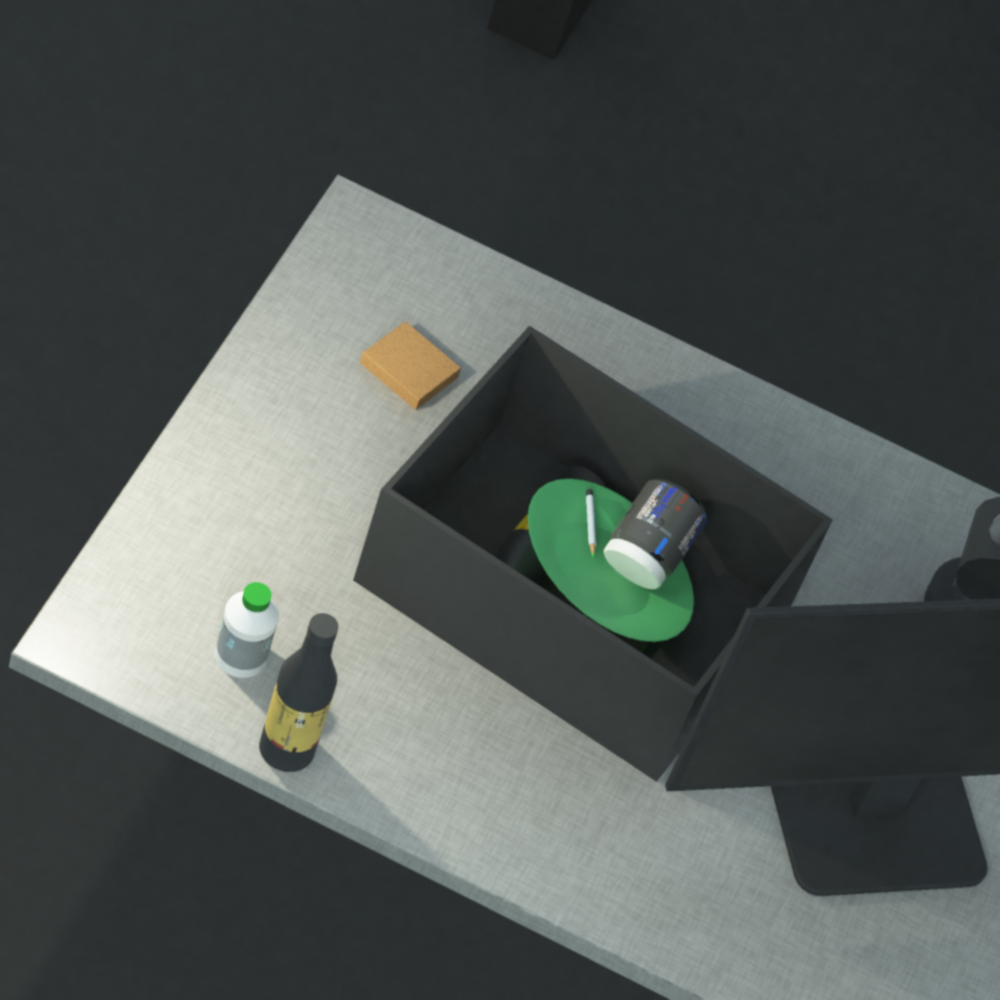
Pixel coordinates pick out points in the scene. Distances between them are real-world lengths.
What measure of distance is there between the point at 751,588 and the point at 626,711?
11.81 inches

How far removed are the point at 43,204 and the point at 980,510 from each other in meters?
1.702

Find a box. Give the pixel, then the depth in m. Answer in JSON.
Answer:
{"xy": [410, 365], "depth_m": 4.056}

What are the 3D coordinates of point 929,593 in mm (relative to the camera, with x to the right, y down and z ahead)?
(485, 106, 4011)

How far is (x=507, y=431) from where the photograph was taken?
4051 mm

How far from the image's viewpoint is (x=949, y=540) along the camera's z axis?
4.096 meters

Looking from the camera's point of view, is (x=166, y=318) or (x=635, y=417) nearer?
(x=635, y=417)

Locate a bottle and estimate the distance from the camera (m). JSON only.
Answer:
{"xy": [247, 631], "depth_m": 3.714}

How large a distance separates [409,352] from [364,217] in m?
0.221

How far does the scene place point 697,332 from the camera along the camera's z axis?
521.1 centimetres

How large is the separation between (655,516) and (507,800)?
0.355 meters

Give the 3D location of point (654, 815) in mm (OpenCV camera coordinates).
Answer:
(165, 336, 3786)

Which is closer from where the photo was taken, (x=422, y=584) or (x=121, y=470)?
(x=422, y=584)

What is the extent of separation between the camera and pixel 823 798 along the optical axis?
383.2 cm

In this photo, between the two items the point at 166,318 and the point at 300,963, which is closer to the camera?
the point at 300,963

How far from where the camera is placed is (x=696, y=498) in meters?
3.948

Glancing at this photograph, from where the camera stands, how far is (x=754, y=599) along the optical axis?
13.065ft

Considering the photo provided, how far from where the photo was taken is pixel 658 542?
12.626ft

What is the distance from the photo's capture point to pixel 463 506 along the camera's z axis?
397.4cm
